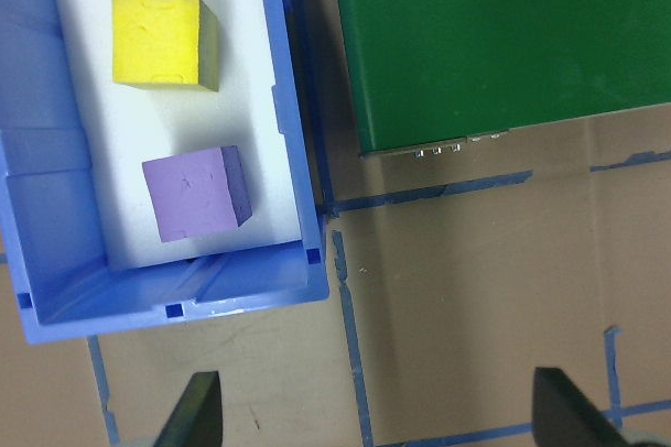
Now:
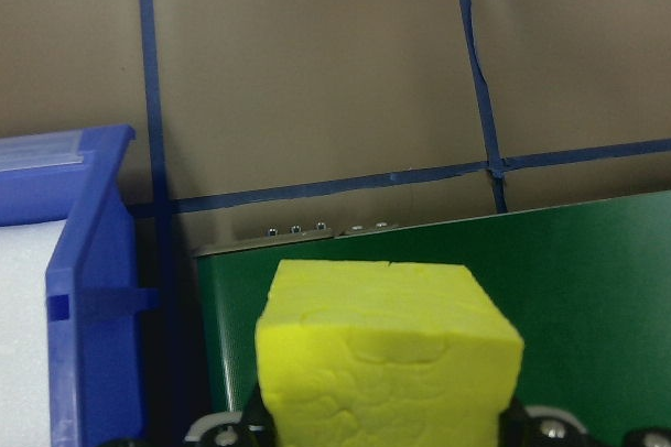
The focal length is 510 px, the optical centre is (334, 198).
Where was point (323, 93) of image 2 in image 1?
out of view
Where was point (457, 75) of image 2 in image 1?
out of view
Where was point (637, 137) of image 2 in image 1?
out of view
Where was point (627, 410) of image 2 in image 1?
out of view
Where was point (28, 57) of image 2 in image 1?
out of view
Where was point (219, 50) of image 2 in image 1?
out of view
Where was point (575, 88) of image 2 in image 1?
out of view
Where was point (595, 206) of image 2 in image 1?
out of view
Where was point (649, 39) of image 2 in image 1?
out of view
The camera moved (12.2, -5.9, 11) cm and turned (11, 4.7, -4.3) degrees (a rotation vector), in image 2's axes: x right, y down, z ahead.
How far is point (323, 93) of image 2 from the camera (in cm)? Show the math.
Match in image 1: out of view, so can't triangulate
Estimated depth: about 37.8 cm
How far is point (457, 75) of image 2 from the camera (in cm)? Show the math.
Match in image 1: out of view, so can't triangulate
Estimated depth: about 38.7 cm
